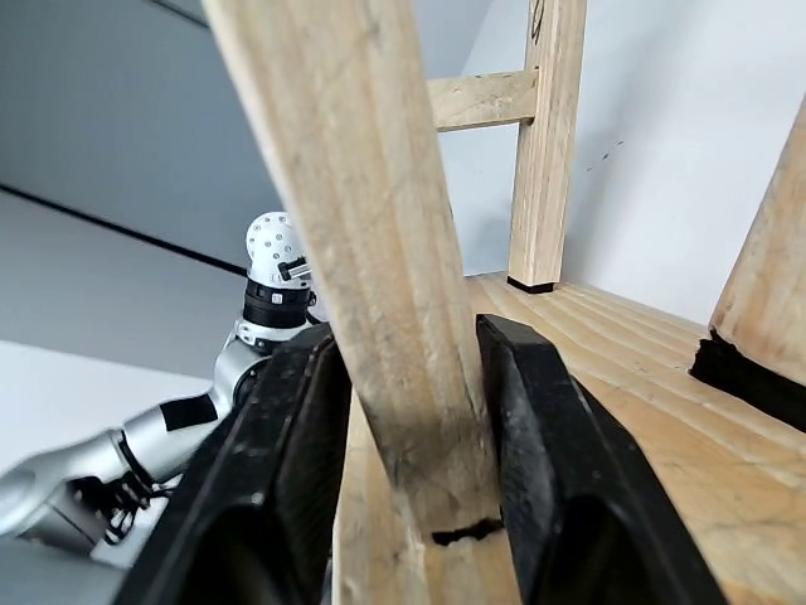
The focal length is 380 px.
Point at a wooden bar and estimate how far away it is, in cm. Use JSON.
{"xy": [556, 19], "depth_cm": 19.7}
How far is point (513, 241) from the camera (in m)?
0.247
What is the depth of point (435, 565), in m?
0.079
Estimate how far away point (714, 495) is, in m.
0.089
